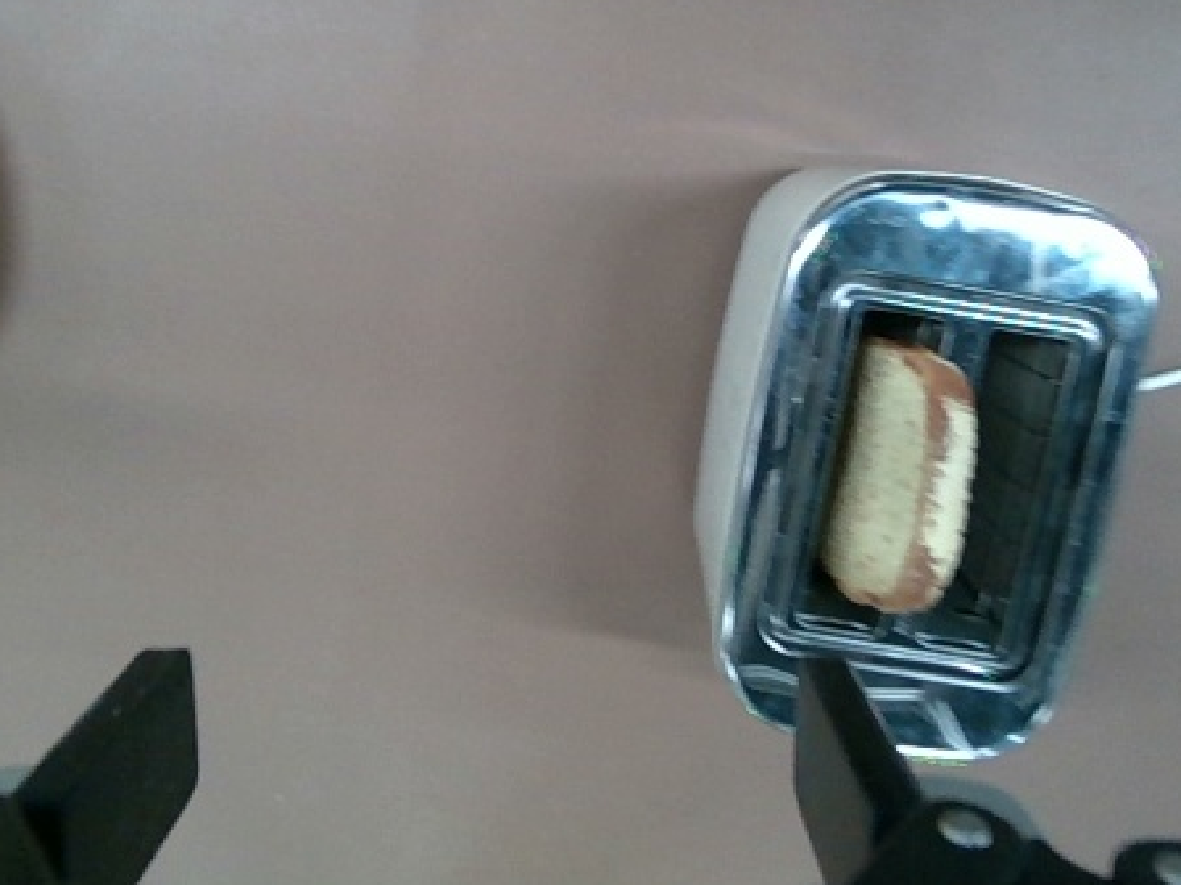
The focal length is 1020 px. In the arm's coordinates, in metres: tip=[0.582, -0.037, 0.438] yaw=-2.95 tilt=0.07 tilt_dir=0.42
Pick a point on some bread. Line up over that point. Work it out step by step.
Bread: pixel (910, 449)
Where the gripper would land: (597, 310)
Error right in the picture ≈ 0.127 m
Error up in the picture ≈ -0.026 m
Picture right, in the arm's axes = (cos(yaw), sin(yaw)) = (cos(-2.95), sin(-2.95)) = (-0.982, -0.190)
Picture up, in the arm's axes = (-sin(yaw), cos(yaw)) = (0.190, -0.982)
Move = error right · picture right + error up · picture up = 0.127 · (-0.982, -0.190) + (-0.026) · (0.190, -0.982) = (-0.130, 0.001) m
Target = tip + move = (0.582, -0.037) + (-0.130, 0.001) = (0.452, -0.036) m
Distance to move = √((-0.130)² + 0.001²) = 0.130 m
Already lined up (within 0.02 m)? 0.130 ≥ 0.02, so no
